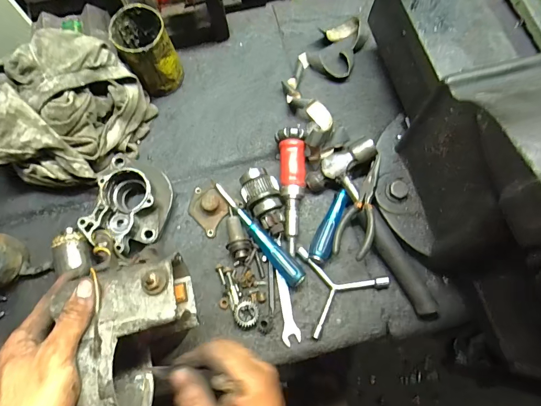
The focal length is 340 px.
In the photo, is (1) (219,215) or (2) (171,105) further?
(2) (171,105)

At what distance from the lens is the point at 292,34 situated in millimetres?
610

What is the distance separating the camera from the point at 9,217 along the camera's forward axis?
518 millimetres

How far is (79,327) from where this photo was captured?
278mm

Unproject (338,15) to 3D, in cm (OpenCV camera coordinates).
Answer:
(12.2, -33.7, 62.2)

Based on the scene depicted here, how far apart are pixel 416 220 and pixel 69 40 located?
1.669ft

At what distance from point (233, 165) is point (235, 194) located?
0.047 m

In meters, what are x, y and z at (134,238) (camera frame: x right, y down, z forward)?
(-0.185, 0.049, 0.469)

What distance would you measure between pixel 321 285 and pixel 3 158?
0.455m

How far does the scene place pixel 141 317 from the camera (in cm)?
29.2

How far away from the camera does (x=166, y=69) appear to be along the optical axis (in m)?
0.525

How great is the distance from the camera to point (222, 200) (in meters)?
0.509

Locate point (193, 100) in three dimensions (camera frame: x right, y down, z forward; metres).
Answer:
(-0.127, -0.169, 0.567)

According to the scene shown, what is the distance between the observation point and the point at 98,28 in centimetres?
49.9

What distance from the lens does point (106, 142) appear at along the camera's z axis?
0.504 meters

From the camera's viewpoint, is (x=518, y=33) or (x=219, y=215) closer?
(x=219, y=215)

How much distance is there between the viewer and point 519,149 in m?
0.253

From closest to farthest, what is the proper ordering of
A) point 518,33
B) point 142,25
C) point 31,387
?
point 31,387 < point 142,25 < point 518,33

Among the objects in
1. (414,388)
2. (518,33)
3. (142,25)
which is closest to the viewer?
(142,25)

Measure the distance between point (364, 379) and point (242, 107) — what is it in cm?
107.7

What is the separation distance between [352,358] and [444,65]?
1.096 metres

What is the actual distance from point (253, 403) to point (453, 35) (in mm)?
454

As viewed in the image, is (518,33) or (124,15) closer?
(124,15)
